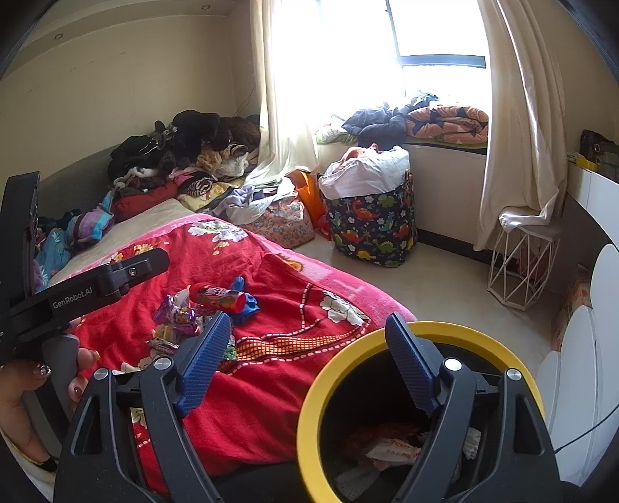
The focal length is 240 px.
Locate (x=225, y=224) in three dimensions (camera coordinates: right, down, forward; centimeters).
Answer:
(-26.6, -9.4, 73.2)

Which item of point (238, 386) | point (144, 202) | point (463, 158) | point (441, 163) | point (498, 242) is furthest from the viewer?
point (144, 202)

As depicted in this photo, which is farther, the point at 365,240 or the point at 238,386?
the point at 365,240

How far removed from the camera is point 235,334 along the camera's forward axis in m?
0.306

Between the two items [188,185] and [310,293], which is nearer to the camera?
[310,293]

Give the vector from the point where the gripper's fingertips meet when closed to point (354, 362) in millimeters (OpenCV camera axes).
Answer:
(50, 83, 110)

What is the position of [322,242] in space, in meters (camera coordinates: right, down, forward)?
(0.100, -0.078, 1.627)

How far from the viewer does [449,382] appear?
64 millimetres

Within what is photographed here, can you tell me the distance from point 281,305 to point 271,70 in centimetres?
180.3

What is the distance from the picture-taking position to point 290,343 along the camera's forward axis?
28.7 centimetres

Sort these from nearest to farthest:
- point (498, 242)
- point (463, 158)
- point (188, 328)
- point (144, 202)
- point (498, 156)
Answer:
point (188, 328) < point (498, 156) < point (498, 242) < point (463, 158) < point (144, 202)

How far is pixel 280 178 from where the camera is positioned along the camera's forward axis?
163.5 cm

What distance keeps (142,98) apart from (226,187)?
4.915 feet

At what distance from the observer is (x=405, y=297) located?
106.1 cm

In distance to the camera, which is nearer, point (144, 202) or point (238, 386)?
point (238, 386)

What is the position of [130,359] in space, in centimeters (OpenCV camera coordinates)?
(-26.4, 15.7, 25.4)

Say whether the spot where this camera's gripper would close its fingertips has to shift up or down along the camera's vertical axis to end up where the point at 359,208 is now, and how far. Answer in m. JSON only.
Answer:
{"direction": "up", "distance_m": 0.262}

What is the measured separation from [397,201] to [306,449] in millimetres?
1133

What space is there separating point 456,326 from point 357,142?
4.976 ft

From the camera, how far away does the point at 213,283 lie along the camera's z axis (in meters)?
0.430

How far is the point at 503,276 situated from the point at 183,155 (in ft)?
7.302

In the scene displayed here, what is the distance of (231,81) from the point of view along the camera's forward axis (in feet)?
7.035

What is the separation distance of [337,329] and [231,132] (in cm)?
185.5

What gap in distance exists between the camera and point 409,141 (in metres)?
1.219

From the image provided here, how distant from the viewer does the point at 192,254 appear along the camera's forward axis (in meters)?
0.534

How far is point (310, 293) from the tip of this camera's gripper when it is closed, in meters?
0.238

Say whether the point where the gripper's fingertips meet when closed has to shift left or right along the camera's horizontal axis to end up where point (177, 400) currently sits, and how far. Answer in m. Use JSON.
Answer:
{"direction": "left", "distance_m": 0.045}
